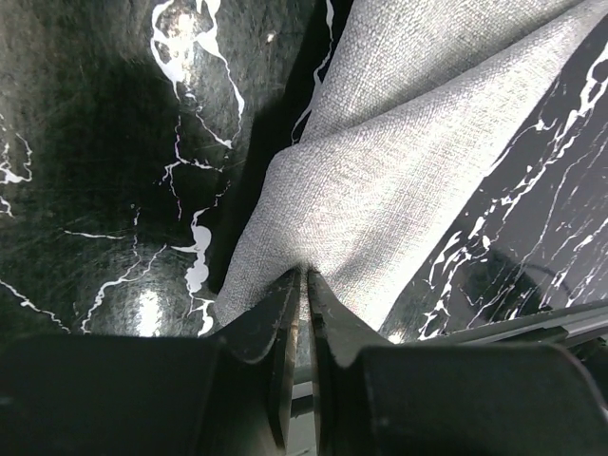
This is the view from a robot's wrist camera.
Checking: how far is the surface at (x=177, y=181) from my camera right now?
roughly 11.5 cm
Find the distance between the surface at (x=328, y=20) and the camera.
roughly 11.1 cm
In this picture, how far from the camera is the surface at (x=44, y=159)?
roughly 9.5 cm
Answer this for the image: the surface at (x=199, y=68) closer to the camera than the surface at (x=393, y=328)? Return a boolean.
true
is the camera less than 20 cm away from the surface at (x=47, y=55)
Return a boolean.
true
Estimate the camera's range to the surface at (x=362, y=287).
roughly 15.1 cm
